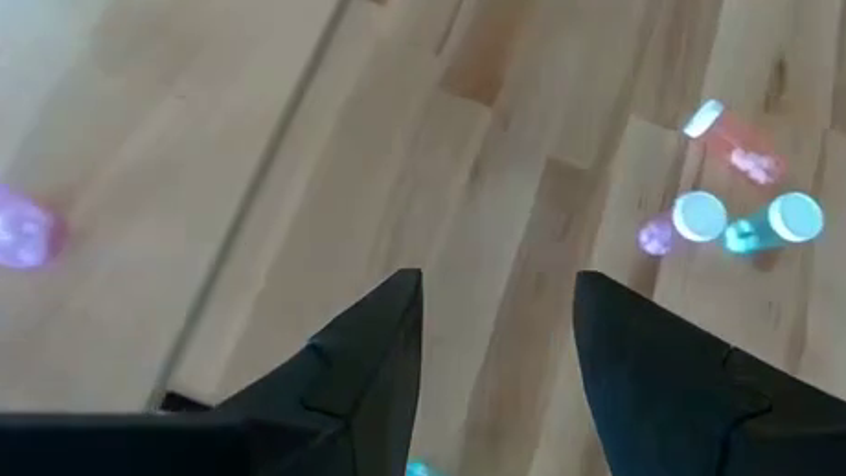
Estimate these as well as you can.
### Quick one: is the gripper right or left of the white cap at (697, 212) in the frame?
left

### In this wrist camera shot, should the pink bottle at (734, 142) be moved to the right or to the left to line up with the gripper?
left

